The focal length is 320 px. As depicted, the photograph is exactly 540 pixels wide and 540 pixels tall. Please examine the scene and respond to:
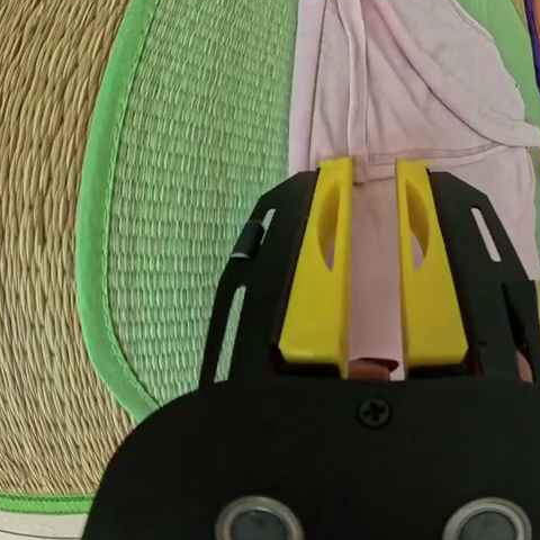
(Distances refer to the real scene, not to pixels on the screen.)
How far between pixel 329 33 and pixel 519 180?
0.562 m

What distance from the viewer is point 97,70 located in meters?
0.143

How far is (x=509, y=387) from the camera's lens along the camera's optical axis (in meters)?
0.049

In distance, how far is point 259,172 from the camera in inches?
8.19

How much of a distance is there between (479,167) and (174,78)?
17.41 inches

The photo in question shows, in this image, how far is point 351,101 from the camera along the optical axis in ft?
0.740

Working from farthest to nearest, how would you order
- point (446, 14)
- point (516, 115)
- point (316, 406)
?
point (516, 115) > point (446, 14) > point (316, 406)

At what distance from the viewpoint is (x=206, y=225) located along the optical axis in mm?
193

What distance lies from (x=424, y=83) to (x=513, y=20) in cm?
73.8

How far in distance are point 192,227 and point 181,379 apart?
9.1cm

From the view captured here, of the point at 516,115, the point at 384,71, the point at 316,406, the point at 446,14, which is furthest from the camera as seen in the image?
the point at 516,115

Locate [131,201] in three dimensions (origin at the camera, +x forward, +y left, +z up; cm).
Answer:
(16.9, 7.7, 3.2)

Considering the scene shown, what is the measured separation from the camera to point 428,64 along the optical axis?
27.4 centimetres

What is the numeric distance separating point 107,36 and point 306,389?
0.637 feet

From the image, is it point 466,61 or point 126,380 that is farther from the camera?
point 466,61

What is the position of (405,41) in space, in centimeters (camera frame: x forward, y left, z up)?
(24.3, -12.9, 23.1)

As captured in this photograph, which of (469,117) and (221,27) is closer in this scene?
(221,27)

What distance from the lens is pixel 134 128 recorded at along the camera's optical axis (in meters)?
0.161

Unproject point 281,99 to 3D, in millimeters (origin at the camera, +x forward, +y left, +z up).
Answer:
(206, -3, 120)

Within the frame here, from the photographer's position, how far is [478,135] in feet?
1.232

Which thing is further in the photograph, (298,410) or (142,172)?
(142,172)

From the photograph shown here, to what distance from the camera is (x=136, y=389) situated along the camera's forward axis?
7.16 inches

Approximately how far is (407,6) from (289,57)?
21.4 cm
